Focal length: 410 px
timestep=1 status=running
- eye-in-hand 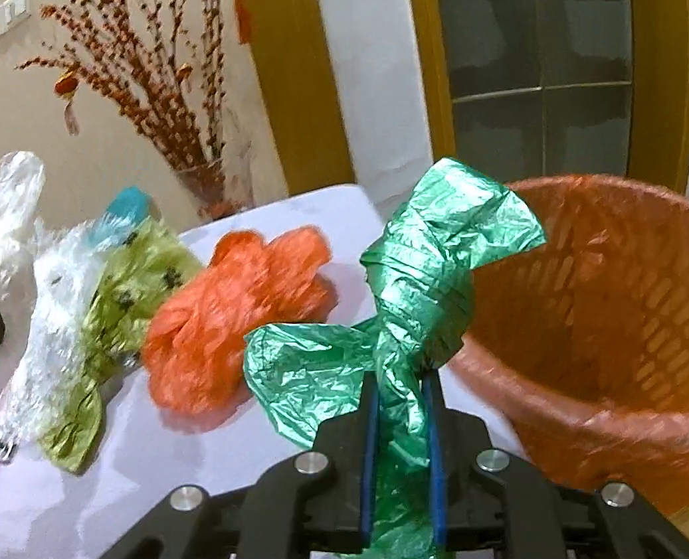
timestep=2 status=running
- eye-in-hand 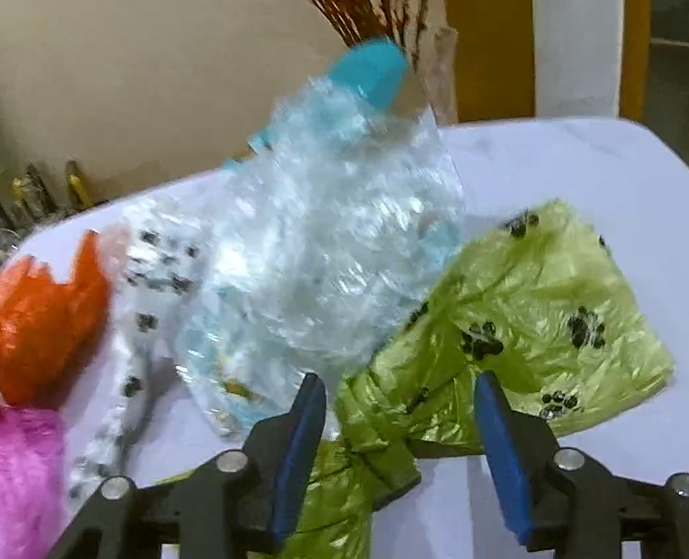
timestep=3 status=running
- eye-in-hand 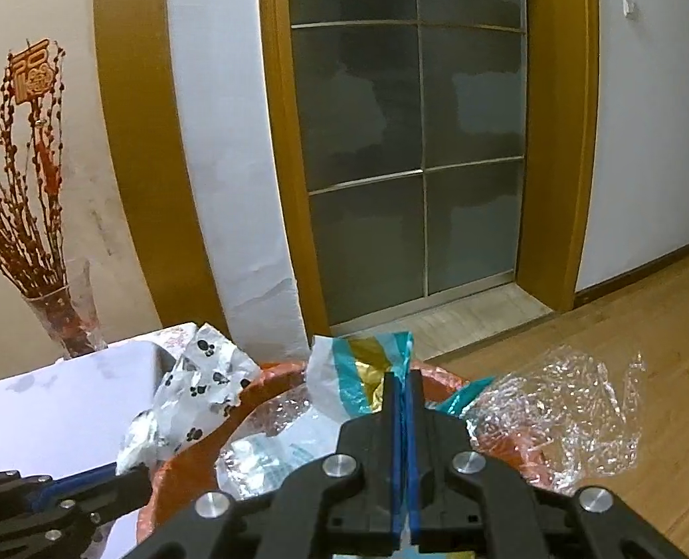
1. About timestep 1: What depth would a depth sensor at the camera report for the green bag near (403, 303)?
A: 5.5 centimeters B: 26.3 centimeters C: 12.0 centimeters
C
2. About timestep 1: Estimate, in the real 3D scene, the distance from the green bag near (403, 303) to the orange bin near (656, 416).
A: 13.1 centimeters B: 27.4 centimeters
A
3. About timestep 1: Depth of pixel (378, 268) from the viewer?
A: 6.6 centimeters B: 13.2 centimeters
B
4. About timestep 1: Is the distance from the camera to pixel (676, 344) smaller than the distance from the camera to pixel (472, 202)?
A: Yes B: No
B
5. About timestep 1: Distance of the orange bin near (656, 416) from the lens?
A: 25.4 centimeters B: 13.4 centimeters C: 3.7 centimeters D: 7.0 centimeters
B
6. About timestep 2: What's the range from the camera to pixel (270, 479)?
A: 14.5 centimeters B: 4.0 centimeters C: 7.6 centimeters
C
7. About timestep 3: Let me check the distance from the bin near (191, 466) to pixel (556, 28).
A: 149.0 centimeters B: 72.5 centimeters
A
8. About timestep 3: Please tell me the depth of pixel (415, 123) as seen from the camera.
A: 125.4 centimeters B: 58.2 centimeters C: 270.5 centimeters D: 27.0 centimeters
A
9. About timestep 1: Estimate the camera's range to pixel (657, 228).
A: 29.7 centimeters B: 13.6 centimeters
A
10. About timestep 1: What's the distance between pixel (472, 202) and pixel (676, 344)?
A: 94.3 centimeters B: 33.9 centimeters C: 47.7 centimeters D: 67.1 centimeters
B
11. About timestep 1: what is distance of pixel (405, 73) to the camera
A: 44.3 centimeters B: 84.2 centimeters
B
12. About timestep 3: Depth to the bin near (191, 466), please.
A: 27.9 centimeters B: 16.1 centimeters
A
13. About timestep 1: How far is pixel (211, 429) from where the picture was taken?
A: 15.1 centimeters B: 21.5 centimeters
B
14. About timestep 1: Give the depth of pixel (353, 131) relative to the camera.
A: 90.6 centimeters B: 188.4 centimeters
A
